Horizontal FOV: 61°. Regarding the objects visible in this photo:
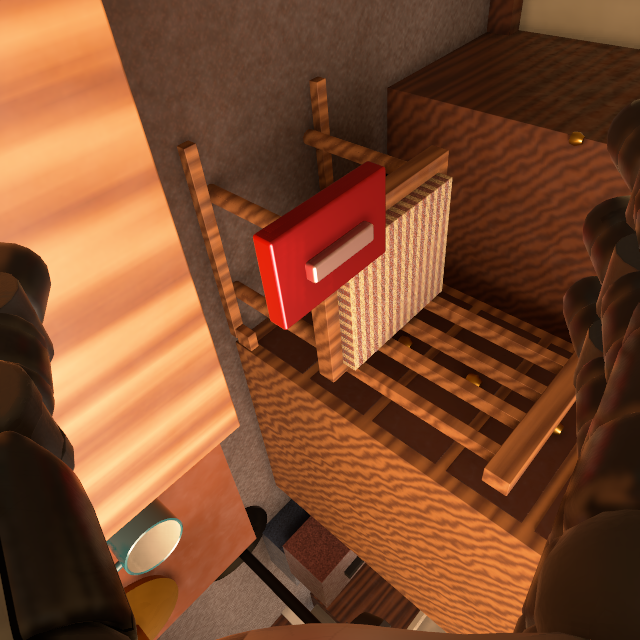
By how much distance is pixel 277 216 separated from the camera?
1.23 m

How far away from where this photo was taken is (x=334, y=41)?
1462mm

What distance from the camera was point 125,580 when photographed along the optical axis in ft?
2.87

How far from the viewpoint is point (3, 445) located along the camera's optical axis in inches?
3.17

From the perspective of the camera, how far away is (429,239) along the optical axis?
134.1cm

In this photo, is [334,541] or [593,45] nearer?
[593,45]

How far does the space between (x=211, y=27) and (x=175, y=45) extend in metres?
0.10

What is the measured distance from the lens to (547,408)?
1.24 meters

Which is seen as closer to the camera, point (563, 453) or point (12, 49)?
point (12, 49)

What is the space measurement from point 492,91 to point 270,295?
158.8cm

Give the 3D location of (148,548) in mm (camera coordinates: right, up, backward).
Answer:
(-245, -327, -776)

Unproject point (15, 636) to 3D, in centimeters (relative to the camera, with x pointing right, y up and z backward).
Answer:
(-3.3, -3.4, -5.9)

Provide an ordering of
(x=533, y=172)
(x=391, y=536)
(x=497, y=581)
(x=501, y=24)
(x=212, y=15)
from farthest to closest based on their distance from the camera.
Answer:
1. (x=501, y=24)
2. (x=391, y=536)
3. (x=533, y=172)
4. (x=497, y=581)
5. (x=212, y=15)

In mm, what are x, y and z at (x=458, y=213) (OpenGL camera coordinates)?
(458, 352, -1798)

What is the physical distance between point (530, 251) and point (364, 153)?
0.64 meters

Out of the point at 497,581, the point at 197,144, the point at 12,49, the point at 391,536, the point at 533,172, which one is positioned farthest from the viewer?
the point at 391,536

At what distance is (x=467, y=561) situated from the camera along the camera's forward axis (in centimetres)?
143.4

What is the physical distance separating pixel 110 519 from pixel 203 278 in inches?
44.16

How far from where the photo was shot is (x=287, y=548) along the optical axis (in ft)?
7.23

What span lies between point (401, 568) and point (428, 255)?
1.09 meters

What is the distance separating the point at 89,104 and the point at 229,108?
1122 millimetres

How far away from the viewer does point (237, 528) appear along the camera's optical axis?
3.523 ft

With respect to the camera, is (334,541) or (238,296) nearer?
(238,296)
